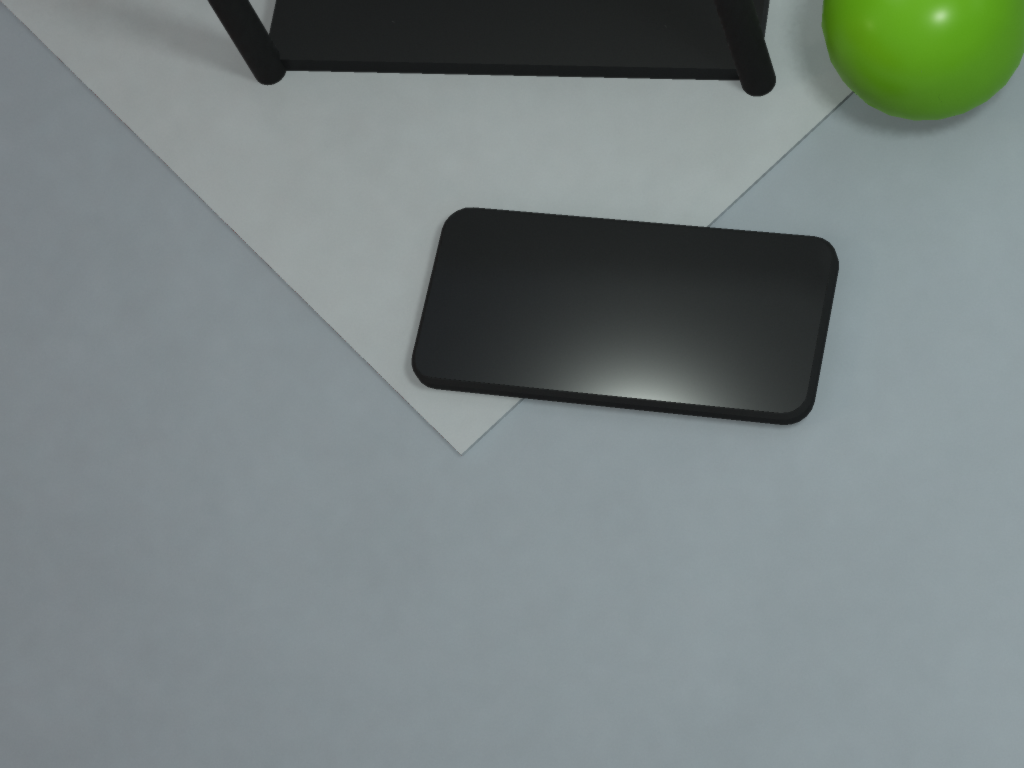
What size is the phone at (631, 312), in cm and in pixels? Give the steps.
Physical span ≈ 15.6 cm
Opposite edges: (427, 292), (826, 333)
Span in pixels = √((826 - 427)² + (333 - 292)²) = 401 px
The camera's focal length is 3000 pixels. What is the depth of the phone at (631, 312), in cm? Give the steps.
Depth = focal length · physical span / span in pixels = 3000 · 15.6 / 401 = 116.7 cm
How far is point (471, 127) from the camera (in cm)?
119.2
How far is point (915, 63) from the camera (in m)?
1.092
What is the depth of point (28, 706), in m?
1.136
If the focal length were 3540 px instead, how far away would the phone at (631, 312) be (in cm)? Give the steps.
Depth = focal length · physical span / span in pixels = 3540 · 15.6 / 401 = 137.7 cm
